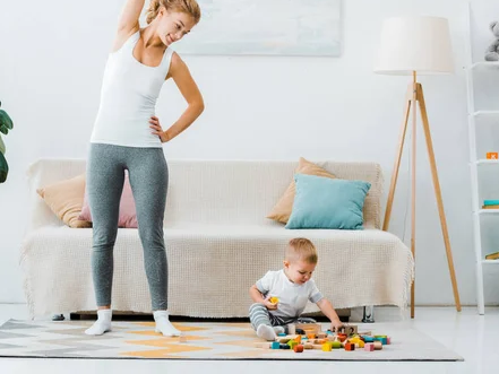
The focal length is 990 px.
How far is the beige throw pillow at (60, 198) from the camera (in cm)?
491.4
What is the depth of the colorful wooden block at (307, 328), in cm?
398.2
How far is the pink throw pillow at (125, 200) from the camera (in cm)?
481.2
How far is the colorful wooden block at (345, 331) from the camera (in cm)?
393.0
